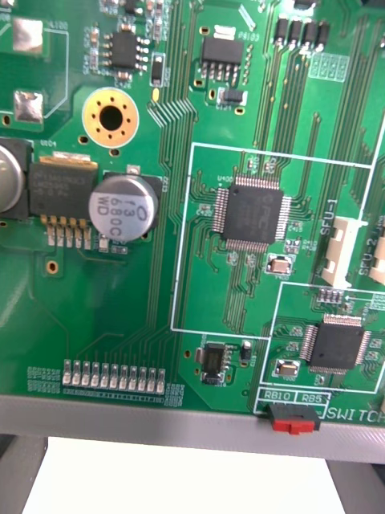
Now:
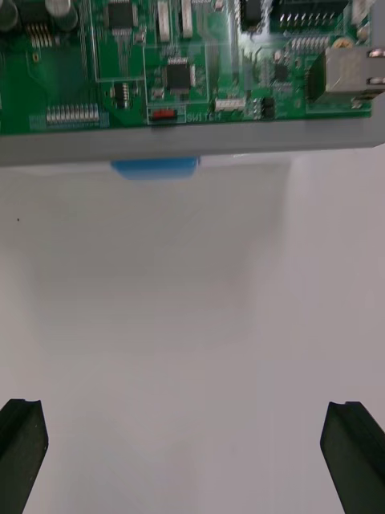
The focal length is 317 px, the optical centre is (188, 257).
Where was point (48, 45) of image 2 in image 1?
[82, 246]
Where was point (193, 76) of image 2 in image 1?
[363, 349]
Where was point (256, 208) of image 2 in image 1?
hidden
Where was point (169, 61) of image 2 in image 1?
[327, 316]
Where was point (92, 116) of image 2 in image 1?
[152, 388]
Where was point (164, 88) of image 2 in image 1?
[302, 361]
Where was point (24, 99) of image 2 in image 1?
[20, 340]
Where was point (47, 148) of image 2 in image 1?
[57, 422]
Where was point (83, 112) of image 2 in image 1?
[134, 379]
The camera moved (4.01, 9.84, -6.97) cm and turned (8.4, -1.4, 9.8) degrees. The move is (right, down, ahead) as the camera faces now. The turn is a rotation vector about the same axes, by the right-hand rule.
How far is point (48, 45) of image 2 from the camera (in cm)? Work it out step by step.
Same point in image 1: (82, 246)
Lens distortion: too large to triangulate
Depth by eye ≈ 12.9 cm
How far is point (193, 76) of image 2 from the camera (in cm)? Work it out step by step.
Same point in image 1: (363, 349)
Lens distortion: small
Corrected for the turn = (363, 349) rotated by (-8.4, 1.4, -9.8) degrees = (400, 369)
Shift in y = 369 - 76 = 293 px
Pixels from centre = 369 - 257 = 112 px
Depth = (focal length · move down - pixels from centre · move ahead) / shift = (317 · 9.84 - 112 · (-6.97)) / 293 = (3119.28 - (-780.64)) / 293 = 3899.92 / 293 = 13.3 cm
